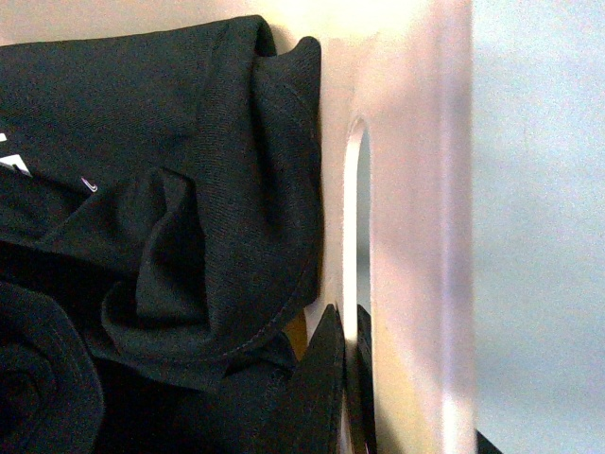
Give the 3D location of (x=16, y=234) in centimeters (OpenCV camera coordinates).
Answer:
(-13.5, 0.1, 17.5)

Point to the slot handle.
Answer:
[357, 218]

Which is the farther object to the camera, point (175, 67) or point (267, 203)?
point (175, 67)

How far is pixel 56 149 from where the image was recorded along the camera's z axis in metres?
0.189

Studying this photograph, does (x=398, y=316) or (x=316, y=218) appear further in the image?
(x=316, y=218)

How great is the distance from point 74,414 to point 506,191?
31.9cm

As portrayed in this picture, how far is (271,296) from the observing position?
107mm

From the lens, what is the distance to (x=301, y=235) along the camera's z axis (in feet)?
0.355

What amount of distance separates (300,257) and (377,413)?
0.048 m

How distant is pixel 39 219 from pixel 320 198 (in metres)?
0.151

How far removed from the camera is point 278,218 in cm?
11.0

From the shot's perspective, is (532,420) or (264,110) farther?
(532,420)

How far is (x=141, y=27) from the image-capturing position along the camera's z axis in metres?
0.166

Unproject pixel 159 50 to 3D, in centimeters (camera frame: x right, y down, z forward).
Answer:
(-5.6, -7.0, 14.5)

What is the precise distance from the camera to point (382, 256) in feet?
0.235

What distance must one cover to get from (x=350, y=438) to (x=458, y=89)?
0.071 meters

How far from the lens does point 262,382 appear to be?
18.2cm

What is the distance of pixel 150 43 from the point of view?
14.7cm
